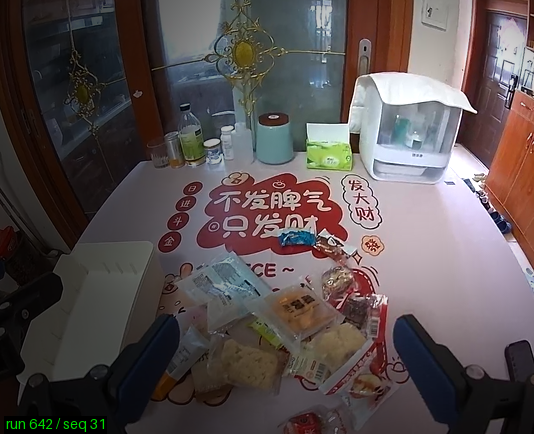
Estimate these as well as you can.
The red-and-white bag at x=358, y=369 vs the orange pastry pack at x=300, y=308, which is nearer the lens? red-and-white bag
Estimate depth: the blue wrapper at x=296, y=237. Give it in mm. 504
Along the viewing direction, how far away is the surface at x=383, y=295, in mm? 410
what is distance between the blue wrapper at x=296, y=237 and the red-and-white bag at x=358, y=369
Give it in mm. 284
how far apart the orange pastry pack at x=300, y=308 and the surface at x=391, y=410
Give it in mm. 210
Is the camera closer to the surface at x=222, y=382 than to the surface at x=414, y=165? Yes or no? yes
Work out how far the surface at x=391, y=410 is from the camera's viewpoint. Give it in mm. 261
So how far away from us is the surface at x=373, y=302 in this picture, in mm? 394
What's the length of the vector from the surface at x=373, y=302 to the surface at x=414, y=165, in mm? 431
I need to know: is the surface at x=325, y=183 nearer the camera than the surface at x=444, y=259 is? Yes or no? no
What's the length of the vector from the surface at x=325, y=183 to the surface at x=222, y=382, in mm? 532
